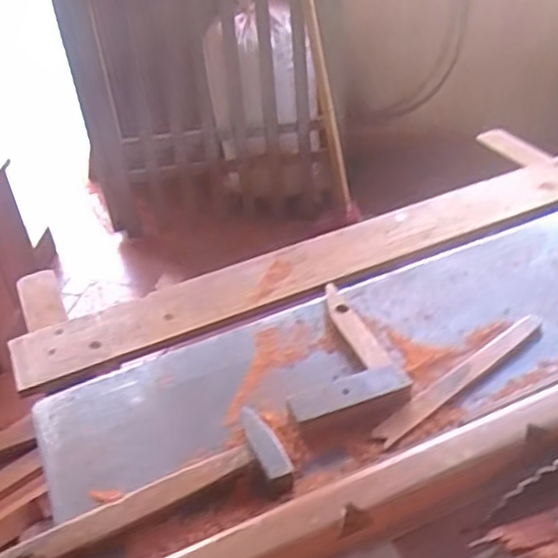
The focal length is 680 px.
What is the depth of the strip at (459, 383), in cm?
73.2
